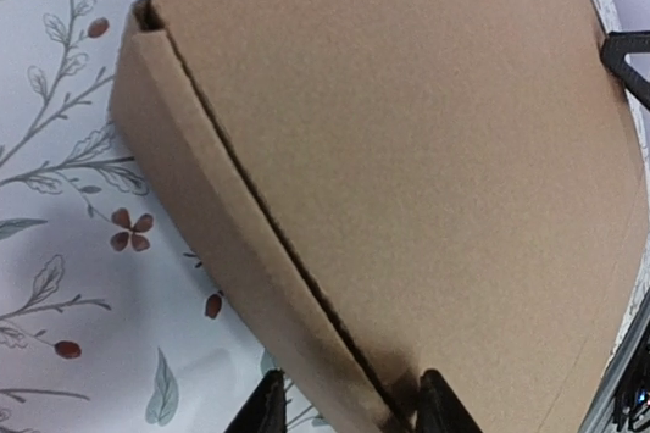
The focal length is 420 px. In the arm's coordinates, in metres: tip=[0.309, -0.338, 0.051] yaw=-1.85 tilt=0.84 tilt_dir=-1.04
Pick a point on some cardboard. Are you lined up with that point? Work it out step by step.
Cardboard: pixel (381, 126)
Where the gripper would land, going straight down: (352, 391)
Error right in the picture ≈ 0.002 m
Error up in the picture ≈ 0.065 m
Picture right, in the arm's axes = (cos(yaw), sin(yaw)) = (cos(-1.85), sin(-1.85)) = (-0.276, -0.961)
Picture up, in the arm's axes = (-sin(yaw), cos(yaw)) = (0.961, -0.276)
Move = error right · picture right + error up · picture up = 0.002 · (-0.276, -0.961) + 0.065 · (0.961, -0.276) = (0.062, -0.020) m
Target = tip + move = (0.309, -0.338) + (0.062, -0.020) = (0.371, -0.358) m
Distance to move = √(0.062² + (-0.020)²) = 0.065 m
Lined up (within 0.02 m)? 0.065 ≥ 0.02, so no
